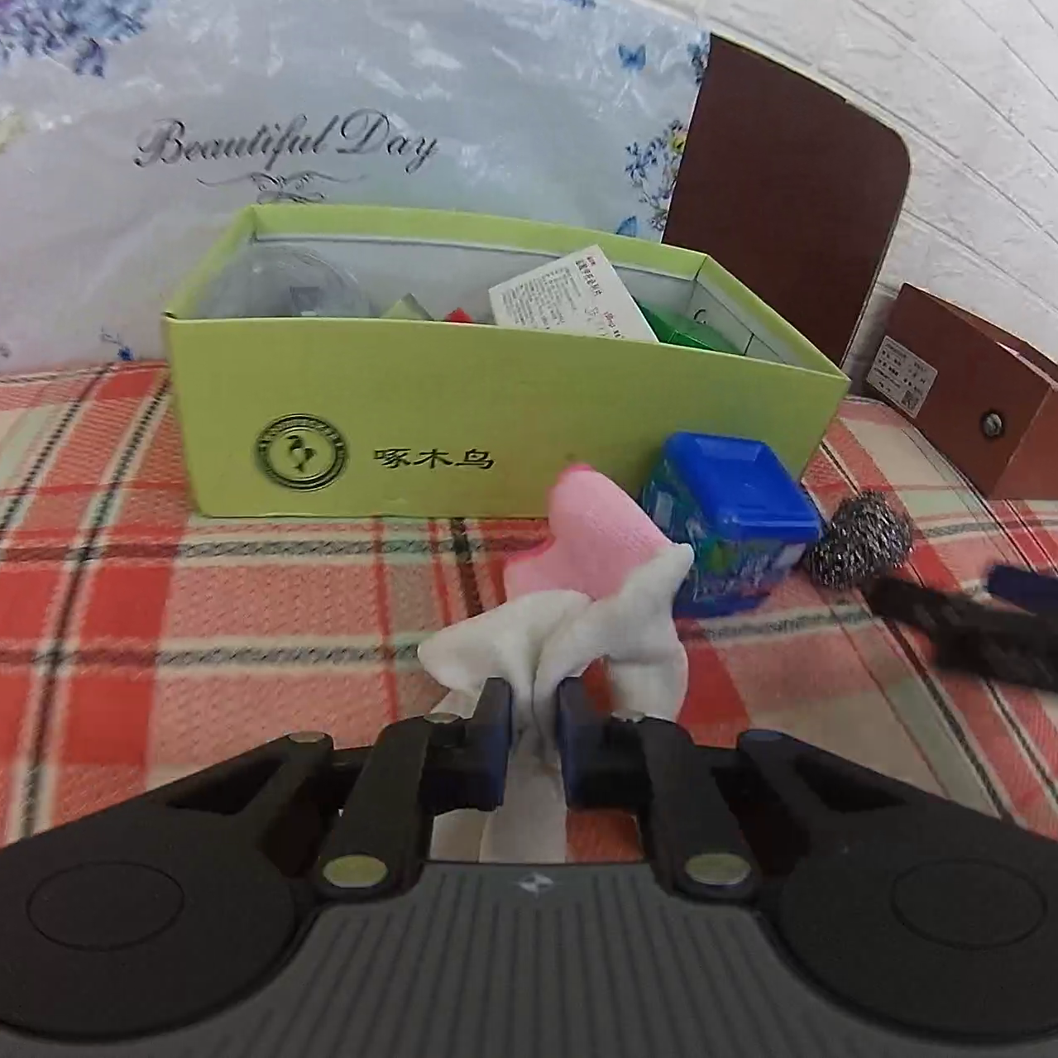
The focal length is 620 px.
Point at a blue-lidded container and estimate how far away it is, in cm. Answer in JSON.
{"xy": [720, 495], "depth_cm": 21.5}
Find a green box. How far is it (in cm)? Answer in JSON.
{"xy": [302, 417], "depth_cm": 20.3}
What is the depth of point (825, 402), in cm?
25.0
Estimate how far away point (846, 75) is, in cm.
31.6
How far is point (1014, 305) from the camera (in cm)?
51.1
